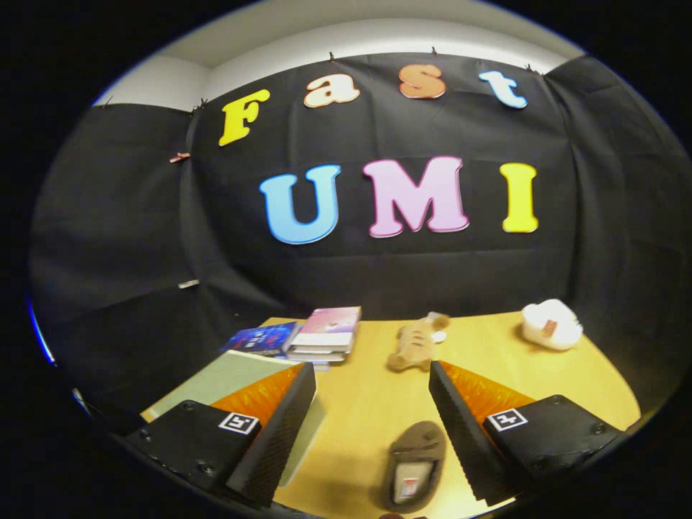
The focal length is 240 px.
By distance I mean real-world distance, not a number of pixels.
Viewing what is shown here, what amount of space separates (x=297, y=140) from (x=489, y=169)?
0.75 m

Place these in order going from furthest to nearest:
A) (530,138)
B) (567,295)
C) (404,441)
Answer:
1. (567,295)
2. (530,138)
3. (404,441)

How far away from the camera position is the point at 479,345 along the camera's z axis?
52.8 cm

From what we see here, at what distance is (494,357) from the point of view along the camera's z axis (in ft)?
1.50

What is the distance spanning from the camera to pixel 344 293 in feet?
3.01

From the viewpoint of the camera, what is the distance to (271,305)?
3.444 feet

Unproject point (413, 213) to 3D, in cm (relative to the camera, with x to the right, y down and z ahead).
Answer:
(23.3, -18.7, 79.2)

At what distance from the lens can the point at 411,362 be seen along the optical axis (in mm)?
495

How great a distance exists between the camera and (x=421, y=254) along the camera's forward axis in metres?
0.81

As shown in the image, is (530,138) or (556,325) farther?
(530,138)

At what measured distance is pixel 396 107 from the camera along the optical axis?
71.1cm

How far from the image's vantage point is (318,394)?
47.0 centimetres

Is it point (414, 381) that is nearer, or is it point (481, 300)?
point (414, 381)

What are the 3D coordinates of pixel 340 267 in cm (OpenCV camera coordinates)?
(-2.1, 3.3, 89.7)

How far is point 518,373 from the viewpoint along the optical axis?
0.37 metres

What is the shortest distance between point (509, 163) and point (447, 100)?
1.229 feet

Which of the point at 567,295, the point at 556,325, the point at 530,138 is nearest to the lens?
the point at 556,325

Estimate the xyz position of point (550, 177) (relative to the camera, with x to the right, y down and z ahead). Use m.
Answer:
(0.801, -0.399, 0.627)

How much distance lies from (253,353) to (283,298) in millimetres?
427

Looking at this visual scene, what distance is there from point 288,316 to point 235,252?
1.359ft

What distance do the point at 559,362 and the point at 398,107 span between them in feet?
3.51

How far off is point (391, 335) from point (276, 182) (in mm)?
781

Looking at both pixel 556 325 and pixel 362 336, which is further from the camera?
pixel 362 336
